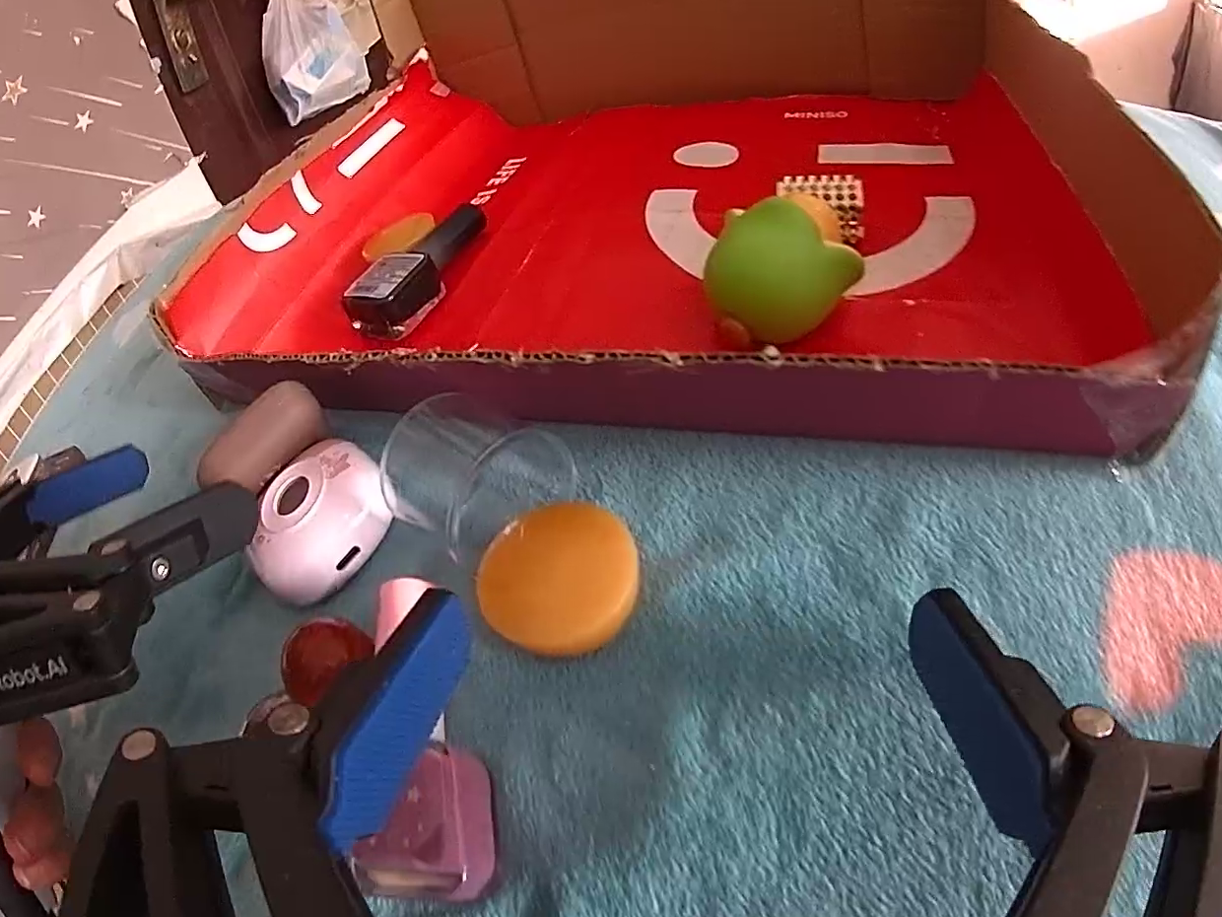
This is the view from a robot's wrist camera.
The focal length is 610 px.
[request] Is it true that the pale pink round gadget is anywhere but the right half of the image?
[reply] yes
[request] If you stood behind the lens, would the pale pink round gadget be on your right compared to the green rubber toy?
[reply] no
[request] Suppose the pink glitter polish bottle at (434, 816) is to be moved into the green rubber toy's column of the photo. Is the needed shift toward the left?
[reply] no
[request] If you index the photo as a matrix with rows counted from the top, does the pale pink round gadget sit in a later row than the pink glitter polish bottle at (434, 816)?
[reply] no
